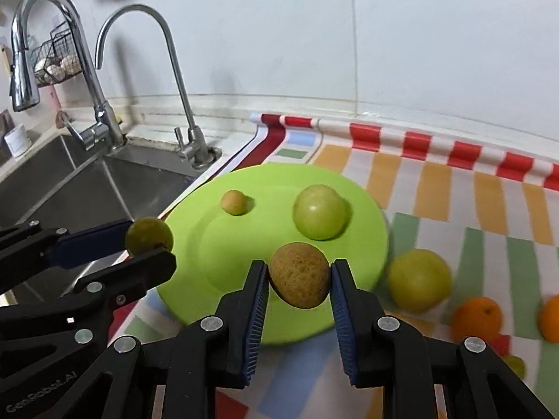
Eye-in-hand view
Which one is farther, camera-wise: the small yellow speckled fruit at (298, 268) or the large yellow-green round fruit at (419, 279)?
The large yellow-green round fruit.
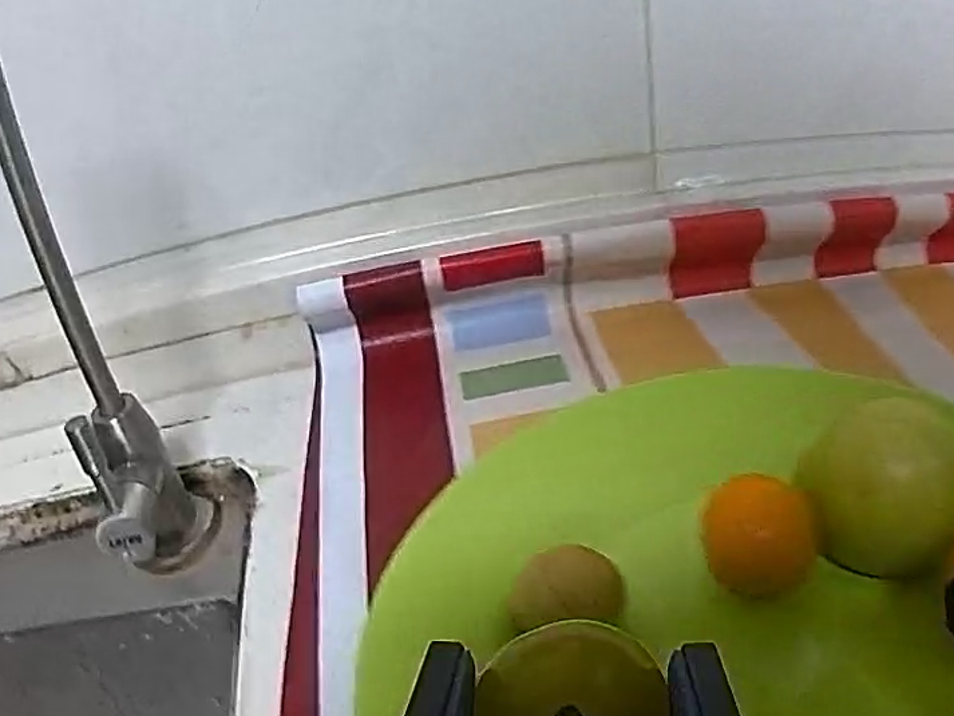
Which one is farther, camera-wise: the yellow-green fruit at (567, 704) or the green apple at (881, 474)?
The green apple.
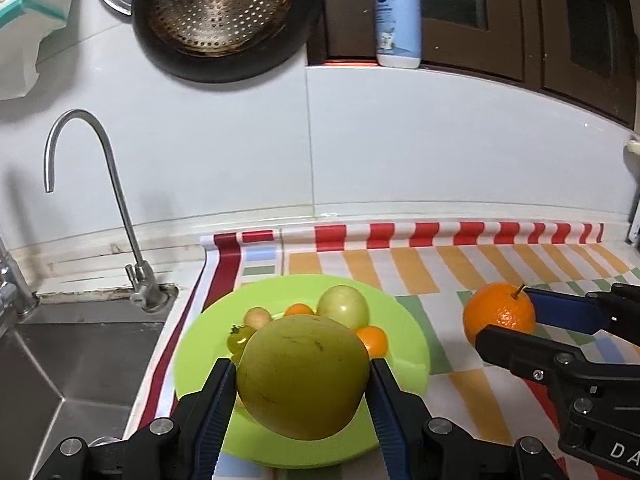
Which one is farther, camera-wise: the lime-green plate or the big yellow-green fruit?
The lime-green plate.
